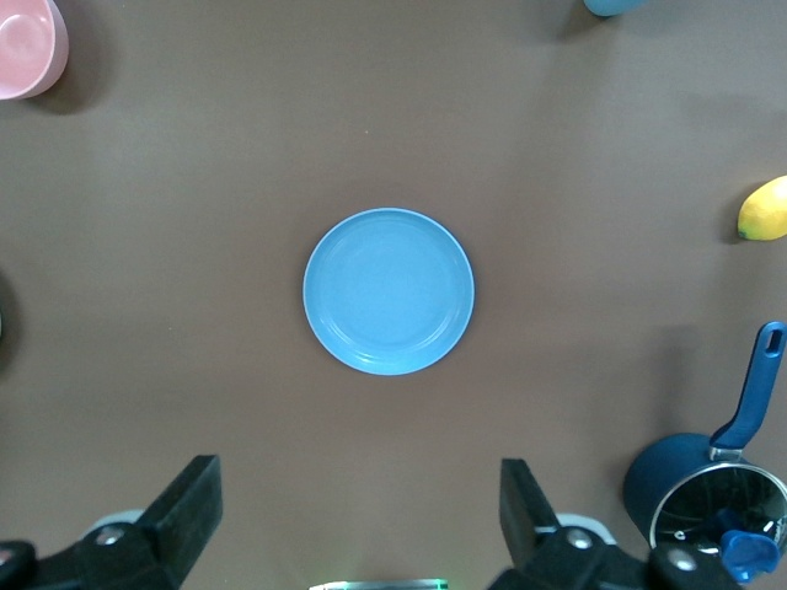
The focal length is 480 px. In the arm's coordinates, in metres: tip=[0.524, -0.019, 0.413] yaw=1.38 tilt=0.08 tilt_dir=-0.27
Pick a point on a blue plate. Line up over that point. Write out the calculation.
Blue plate: at (389, 291)
Spot straight below the gripper: (385, 280)
Gap right in the picture ~ 0.004 m
Gap up in the picture ~ -0.015 m
Picture right, in the arm's axes = (cos(yaw), sin(yaw)) = (cos(1.38), sin(1.38)) = (0.190, 0.982)
Picture up, in the arm's axes = (-sin(yaw), cos(yaw)) = (-0.982, 0.190)
Move = gap right * picture right + gap up * picture up = 0.004 * (0.190, 0.982) + (-0.015) * (-0.982, 0.190) = (0.015, 0.001) m
New position = tip + move = (0.524, -0.019) + (0.015, 0.001) = (0.539, -0.018) m
Length of the move = sqrt(0.015**2 + 0.001**2) = 0.015 m
Lined up already (within 0.02 m)? 0.015 < 0.02, so yes
